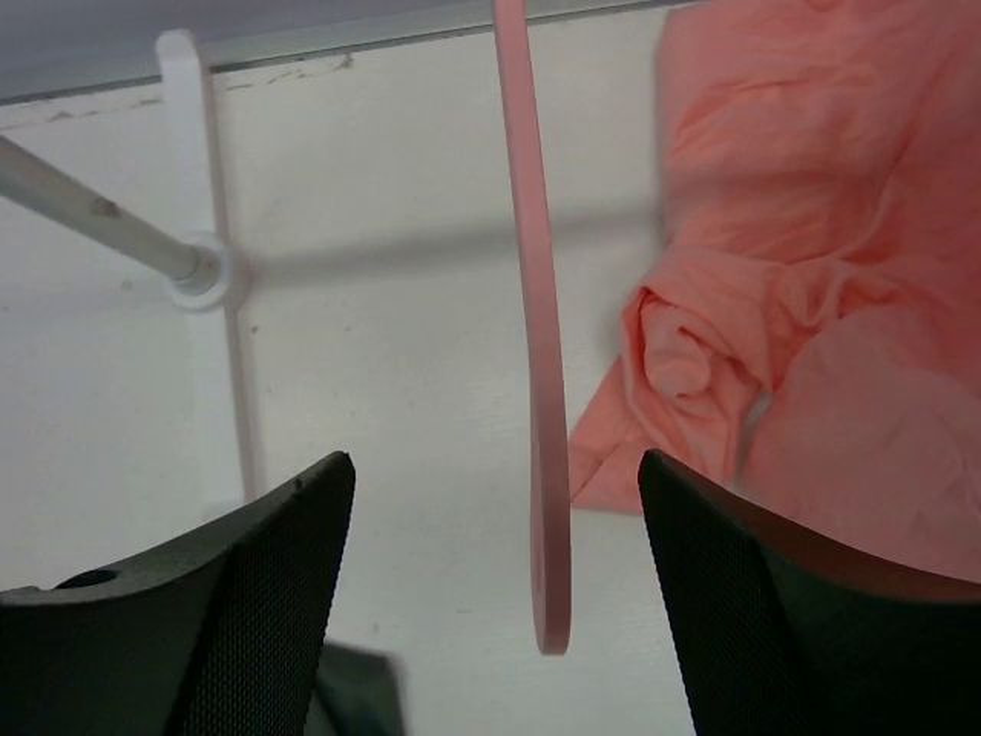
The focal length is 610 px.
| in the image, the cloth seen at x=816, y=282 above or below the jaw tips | Above |
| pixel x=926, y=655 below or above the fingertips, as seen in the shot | Below |
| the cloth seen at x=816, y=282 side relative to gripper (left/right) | Right |
